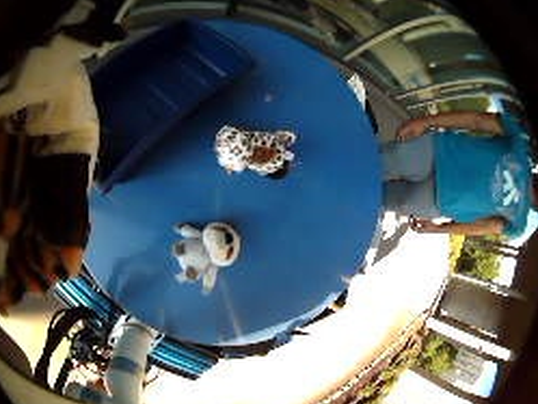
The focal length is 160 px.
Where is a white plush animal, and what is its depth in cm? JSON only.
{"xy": [208, 249], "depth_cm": 31.2}
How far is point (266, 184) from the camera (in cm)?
39.5
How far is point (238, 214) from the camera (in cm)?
38.1
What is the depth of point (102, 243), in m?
0.29
